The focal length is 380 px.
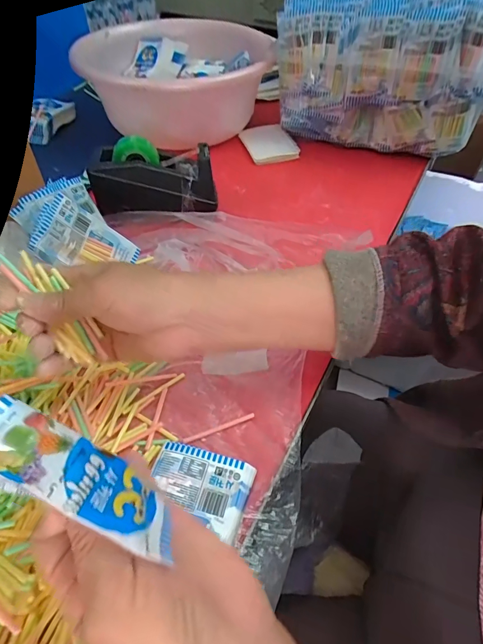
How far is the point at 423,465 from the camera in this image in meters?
0.362

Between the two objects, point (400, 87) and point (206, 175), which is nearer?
point (206, 175)

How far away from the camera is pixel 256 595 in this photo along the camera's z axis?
18.0 cm

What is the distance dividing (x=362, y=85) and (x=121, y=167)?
15.46 inches

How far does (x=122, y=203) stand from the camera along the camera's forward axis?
48.4 centimetres

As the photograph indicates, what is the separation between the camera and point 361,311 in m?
0.272

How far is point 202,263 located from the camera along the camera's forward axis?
1.446 feet

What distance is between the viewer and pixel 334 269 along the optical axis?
11.00 inches

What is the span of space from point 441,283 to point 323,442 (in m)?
0.200

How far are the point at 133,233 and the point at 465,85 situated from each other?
1.713 ft

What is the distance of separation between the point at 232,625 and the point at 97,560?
6.3 centimetres

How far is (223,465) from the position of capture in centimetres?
28.3

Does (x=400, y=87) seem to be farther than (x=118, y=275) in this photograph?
Yes

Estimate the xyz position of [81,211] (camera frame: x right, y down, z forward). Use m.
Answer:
(-0.169, -0.117, 0.401)

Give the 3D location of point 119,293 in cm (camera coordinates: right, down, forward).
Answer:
(-7.9, -1.9, 24.5)

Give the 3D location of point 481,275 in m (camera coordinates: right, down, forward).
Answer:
(0.161, -0.031, 0.255)

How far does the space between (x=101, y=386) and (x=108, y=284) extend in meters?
0.130

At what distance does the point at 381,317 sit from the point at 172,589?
209 mm

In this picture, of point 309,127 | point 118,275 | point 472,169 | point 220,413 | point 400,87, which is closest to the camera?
point 118,275

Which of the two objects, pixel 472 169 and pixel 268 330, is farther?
pixel 472 169

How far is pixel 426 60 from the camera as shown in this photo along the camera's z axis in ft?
1.806

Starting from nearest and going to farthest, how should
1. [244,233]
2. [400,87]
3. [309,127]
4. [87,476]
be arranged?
[87,476], [244,233], [400,87], [309,127]

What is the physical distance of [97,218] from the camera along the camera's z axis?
413 millimetres
